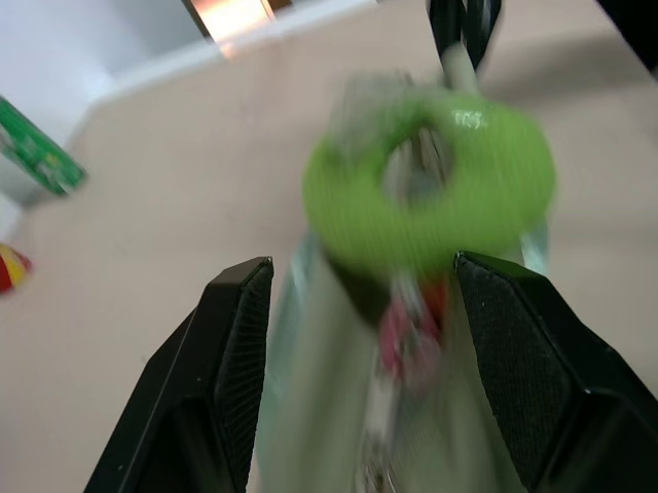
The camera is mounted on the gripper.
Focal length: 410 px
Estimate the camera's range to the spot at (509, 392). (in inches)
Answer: 2.9 inches
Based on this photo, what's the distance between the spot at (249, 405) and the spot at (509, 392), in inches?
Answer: 1.9 inches
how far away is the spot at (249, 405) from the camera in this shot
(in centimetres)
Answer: 7.3 centimetres
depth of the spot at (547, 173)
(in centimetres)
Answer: 10.5 centimetres
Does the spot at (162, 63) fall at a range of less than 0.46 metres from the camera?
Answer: Nope
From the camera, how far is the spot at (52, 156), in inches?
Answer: 20.7 inches
